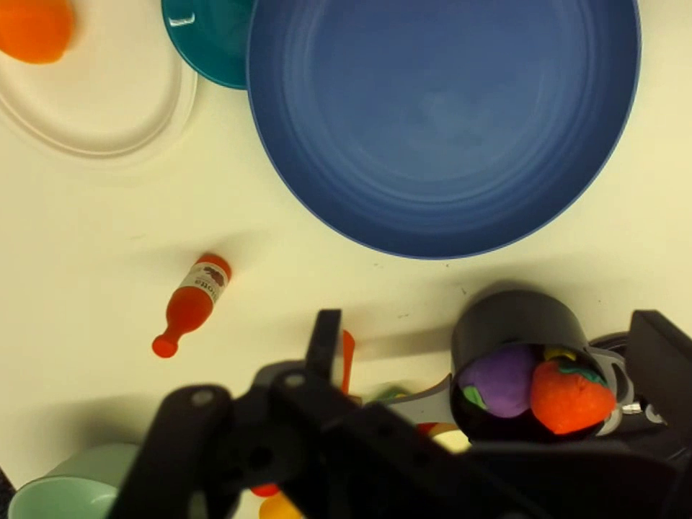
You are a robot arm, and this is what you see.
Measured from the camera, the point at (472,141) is 38 centimeters away.
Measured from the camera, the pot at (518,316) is 39 centimeters away.
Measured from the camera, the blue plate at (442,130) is 38 centimeters away.
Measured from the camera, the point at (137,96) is 41 centimeters away.
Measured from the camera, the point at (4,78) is 41 centimeters away.
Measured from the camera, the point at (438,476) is 8 centimeters away.
